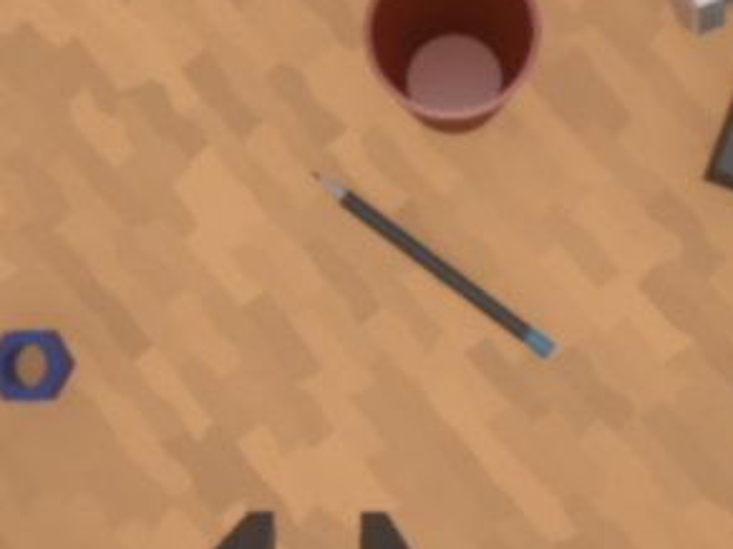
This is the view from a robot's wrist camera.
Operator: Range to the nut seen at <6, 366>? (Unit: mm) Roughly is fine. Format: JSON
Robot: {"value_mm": 500}
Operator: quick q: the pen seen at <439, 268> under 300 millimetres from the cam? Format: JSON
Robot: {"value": false}
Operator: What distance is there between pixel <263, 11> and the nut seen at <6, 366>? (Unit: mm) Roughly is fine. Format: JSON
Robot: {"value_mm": 205}
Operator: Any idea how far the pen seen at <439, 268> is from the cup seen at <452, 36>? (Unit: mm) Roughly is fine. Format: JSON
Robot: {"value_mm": 110}
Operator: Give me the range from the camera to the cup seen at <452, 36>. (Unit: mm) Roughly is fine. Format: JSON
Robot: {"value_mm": 499}
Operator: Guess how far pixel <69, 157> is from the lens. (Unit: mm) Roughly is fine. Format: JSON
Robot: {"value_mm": 516}
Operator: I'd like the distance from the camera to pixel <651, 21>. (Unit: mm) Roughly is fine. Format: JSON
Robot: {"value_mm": 495}
